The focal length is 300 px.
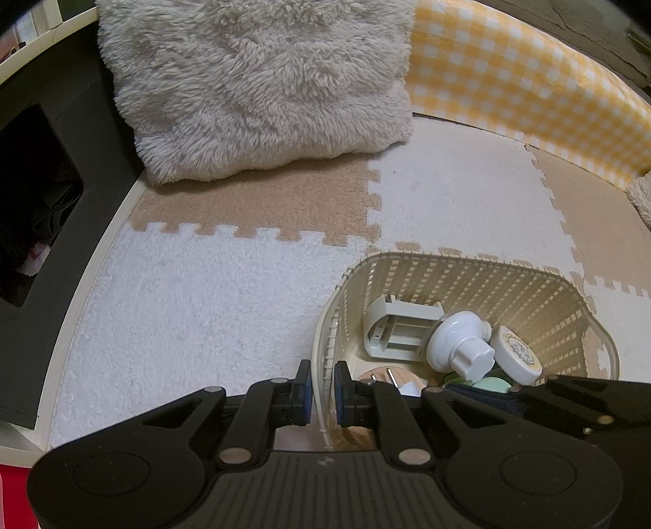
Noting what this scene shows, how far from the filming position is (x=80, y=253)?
0.27 metres

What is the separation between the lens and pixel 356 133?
313 mm

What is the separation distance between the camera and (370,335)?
23.1 cm

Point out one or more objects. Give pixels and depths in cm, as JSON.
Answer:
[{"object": "fluffy cream cushion", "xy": [260, 86], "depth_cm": 23.8}, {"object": "mat", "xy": [203, 285], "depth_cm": 27.7}, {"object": "white suction knob", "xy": [460, 338], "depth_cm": 19.6}, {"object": "round white tin", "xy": [517, 354], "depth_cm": 20.0}, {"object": "cream plastic basket", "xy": [460, 269], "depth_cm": 18.8}, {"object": "yellow checked panel", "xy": [529, 81], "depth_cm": 29.6}]

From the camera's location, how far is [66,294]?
0.26 m

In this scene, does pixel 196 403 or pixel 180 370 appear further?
pixel 180 370

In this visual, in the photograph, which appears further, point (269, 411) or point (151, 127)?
point (151, 127)

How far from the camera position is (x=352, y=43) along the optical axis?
0.754 ft

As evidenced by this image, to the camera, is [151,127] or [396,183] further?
[396,183]

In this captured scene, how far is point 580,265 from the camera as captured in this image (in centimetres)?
29.4

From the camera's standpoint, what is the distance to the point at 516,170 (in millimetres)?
375

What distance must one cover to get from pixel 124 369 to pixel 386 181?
35.3 cm

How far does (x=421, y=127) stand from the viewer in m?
0.41

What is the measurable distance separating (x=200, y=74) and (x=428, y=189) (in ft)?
0.95

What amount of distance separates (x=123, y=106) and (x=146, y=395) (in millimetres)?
306

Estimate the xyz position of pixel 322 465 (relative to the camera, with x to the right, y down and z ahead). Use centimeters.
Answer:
(0.0, 3.5, 5.7)

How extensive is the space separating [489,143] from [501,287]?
1.150ft

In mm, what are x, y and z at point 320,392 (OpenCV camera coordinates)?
(-2, 43, 132)
